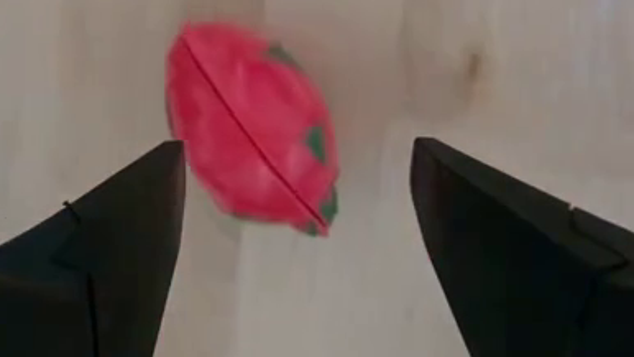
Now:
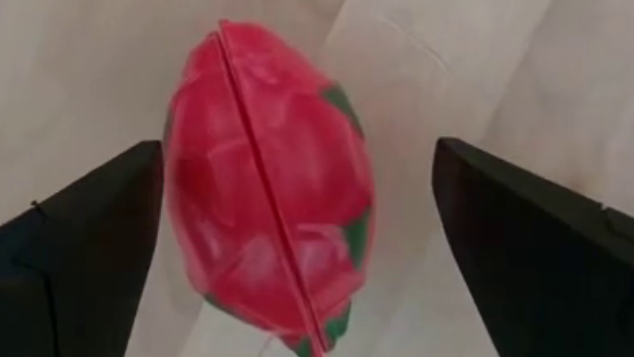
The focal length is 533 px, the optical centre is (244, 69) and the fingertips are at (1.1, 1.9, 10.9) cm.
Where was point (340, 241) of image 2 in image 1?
[308, 152]
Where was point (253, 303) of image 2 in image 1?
[264, 209]
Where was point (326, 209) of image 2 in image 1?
[287, 131]
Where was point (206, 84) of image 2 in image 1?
[184, 77]
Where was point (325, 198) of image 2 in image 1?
[288, 127]
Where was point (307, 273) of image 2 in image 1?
[293, 180]
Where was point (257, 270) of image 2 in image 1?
[259, 187]
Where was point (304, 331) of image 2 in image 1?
[306, 218]
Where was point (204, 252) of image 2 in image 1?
[221, 184]
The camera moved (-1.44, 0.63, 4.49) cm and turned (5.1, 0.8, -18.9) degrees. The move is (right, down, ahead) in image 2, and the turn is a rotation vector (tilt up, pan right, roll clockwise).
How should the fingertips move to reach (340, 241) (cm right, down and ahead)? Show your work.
In image 1: (308, 152)
Lens distortion: small
Without the rotation = (308, 152) rotated by (-5.1, -0.8, 18.9) degrees = (263, 216)
Parallax in x = 263 - 340 = -77 px
Pixels from centre = 263 - 244 = 19 px
Depth = (focal length * move right - pixels from centre * move ahead) / parallax = (533 * (-1.44) - 19 * 4.49) / (-77) = (-767.52 - 85.31) / (-77) = -852.83 / (-77) = 11.1 cm
Right of the camera = (x - centre x) * depth / focal length = (340 - 244) * 11.1 / 533 = 2.0 cm
Down from the camera = (y - centre y) * depth / focal length = (241 - 69) * 11.1 / 533 = 3.6 cm
Offset = (right, down, depth) - fingertips = (2.0, 3.6, 11.1) - (1.1, 1.9, 10.9) = (0.9, 1.7, 0.2) cm
Between the fingers? maybe
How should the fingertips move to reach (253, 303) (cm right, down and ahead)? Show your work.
In image 1: (264, 209)
Lens distortion: small
Without the rotation = (264, 209) rotated by (-5.1, -0.8, 18.9) degrees = (202, 258)
Parallax in x = 202 - 253 = -51 px
Pixels from centre = 202 - 244 = -42 px
Depth = (focal length * move right - pixels from centre * move ahead) / parallax = (533 * (-1.44) - (-42) * 4.49) / (-51) = (-767.52 - (-188.58)) / (-51) = -578.94 / (-51) = 11.4 cm
Right of the camera = (x - centre x) * depth / focal length = (253 - 244) * 11.4 / 533 = 0.2 cm
Down from the camera = (y - centre y) * depth / focal length = (303 - 69) * 11.4 / 533 = 5.0 cm
Offset = (right, down, depth) - fingertips = (0.2, 5.0, 11.4) - (1.1, 1.9, 10.9) = (-0.9, 3.1, 0.5) cm
Between the fingers? no
